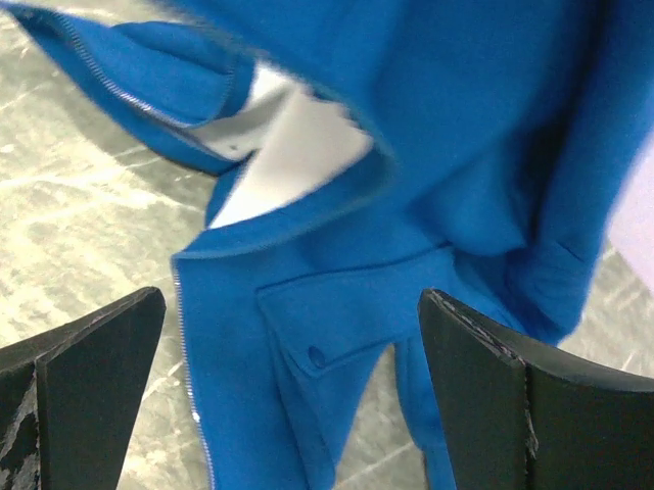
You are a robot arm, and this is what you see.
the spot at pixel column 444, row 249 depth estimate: 36 centimeters
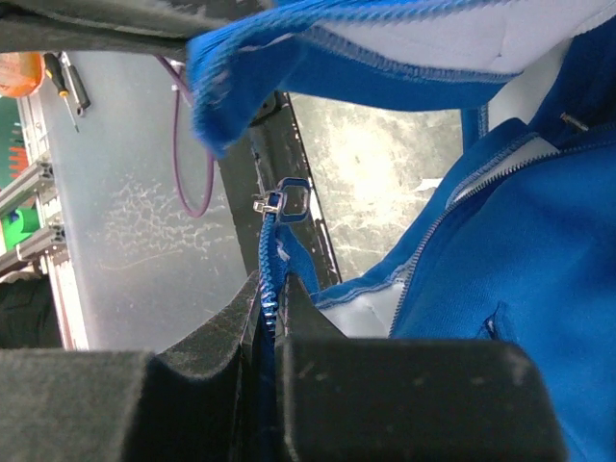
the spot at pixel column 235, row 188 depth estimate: 51 centimeters
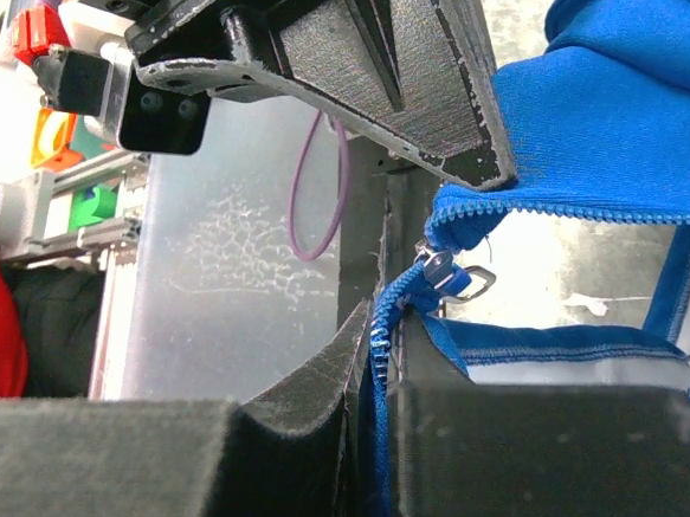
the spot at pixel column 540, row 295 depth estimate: 39 centimeters
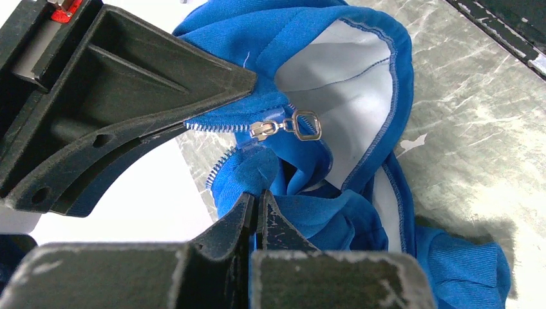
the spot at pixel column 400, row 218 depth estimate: 34 centimeters
